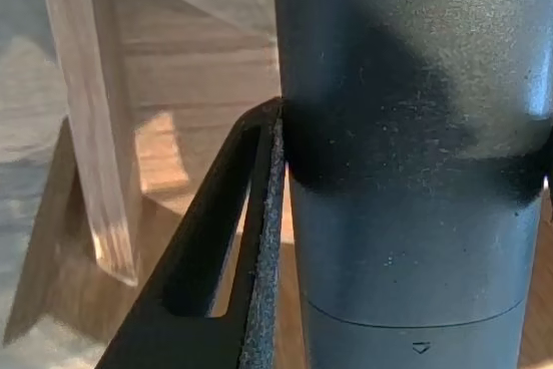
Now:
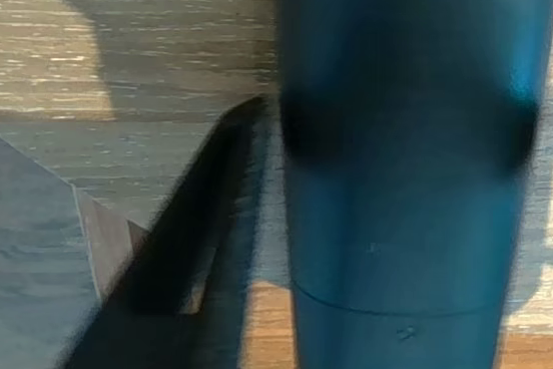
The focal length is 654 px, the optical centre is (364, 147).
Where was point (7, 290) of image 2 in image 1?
out of view
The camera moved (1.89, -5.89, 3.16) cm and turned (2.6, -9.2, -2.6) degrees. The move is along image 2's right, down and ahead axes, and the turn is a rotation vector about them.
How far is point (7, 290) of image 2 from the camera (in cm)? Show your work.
Same point in image 1: out of view, so can't triangulate
Depth ≈ 85.2 cm
